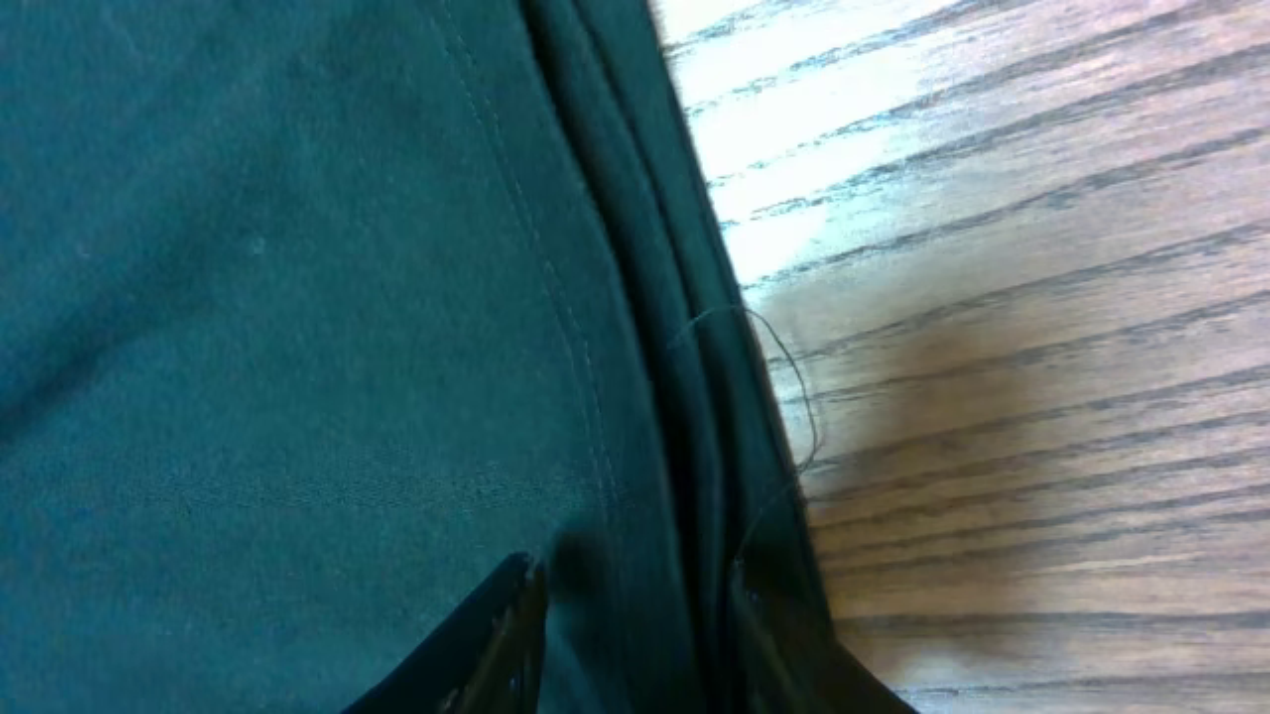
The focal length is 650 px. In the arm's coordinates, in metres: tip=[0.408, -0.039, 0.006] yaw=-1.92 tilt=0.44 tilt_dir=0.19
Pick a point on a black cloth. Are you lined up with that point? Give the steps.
Black cloth: pixel (258, 298)
Going straight down, the gripper lands at: (647, 556)
Error right in the image: about -0.076 m
Error up in the image: about 0.043 m
Image right, in the arm's axes = (cos(yaw), sin(yaw)) = (cos(-1.92), sin(-1.92)) = (-0.342, -0.940)
Image up, in the arm's axes = (-sin(yaw), cos(yaw)) = (0.940, -0.342)
Move = error right * image right + error up * image up = -0.076 * (-0.342, -0.940) + 0.043 * (0.940, -0.342) = (0.066, 0.057) m
Target = tip + move = (0.408, -0.039) + (0.066, 0.057) = (0.474, 0.018) m
Distance to move = sqrt(0.066^2 + 0.057^2) = 0.087 m
Lined up (within 0.02 m)? 0.087 >= 0.02, so no
